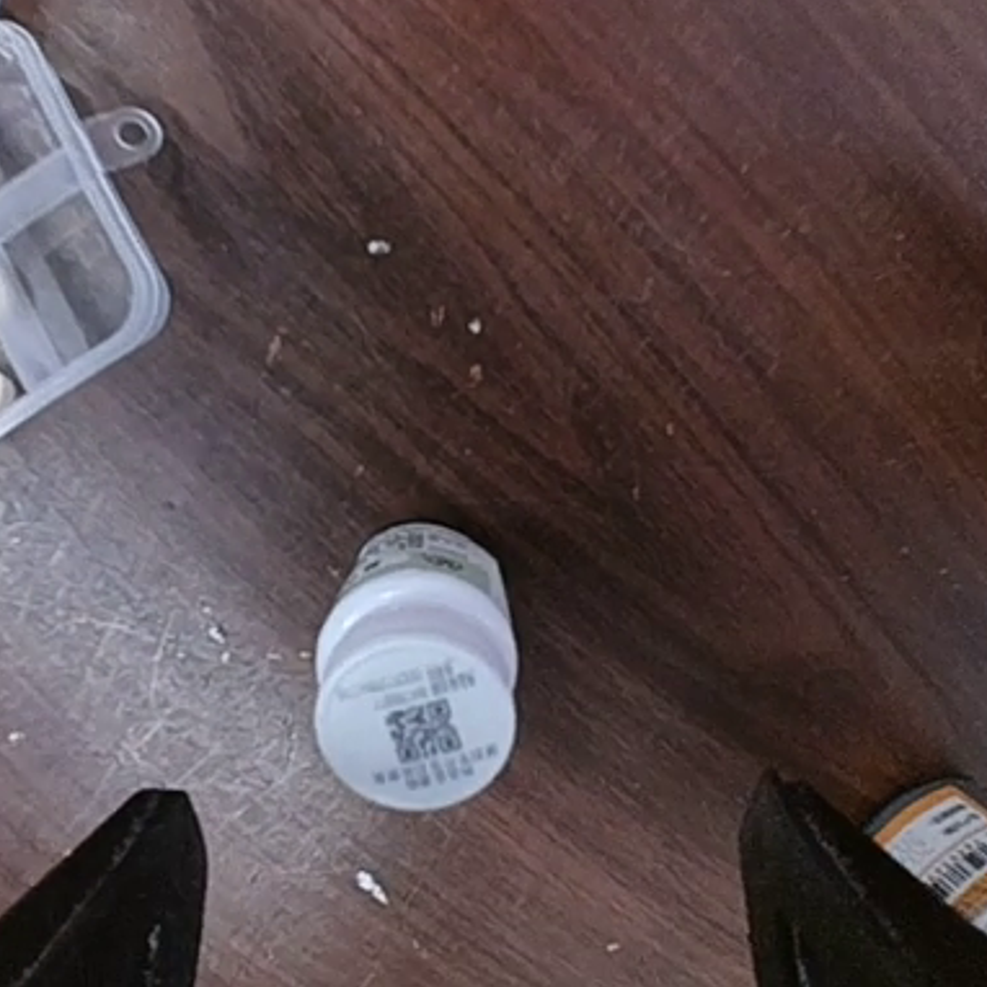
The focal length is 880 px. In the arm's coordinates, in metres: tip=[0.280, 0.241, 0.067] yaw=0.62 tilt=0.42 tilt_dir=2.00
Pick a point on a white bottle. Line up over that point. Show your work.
White bottle: pixel (414, 649)
Where the gripper would land: (466, 797)
Error right in the picture ~ -0.006 m
Error up in the picture ~ 0.021 m
Picture right, in the arm's axes = (cos(yaw), sin(yaw)) = (cos(0.62), sin(0.62)) = (0.814, 0.581)
Picture up, in the arm's axes = (-sin(yaw), cos(yaw)) = (-0.581, 0.814)
Move = error right * picture right + error up * picture up = -0.006 * (0.814, 0.581) + 0.021 * (-0.581, 0.814) = (-0.017, 0.014) m
New position = tip + move = (0.280, 0.241) + (-0.017, 0.014) = (0.263, 0.255) m
Distance to move = sqrt((-0.017)**2 + 0.014**2) = 0.022 m
Lined up to begin with (within 0.02 m)? 0.022 >= 0.02, so no
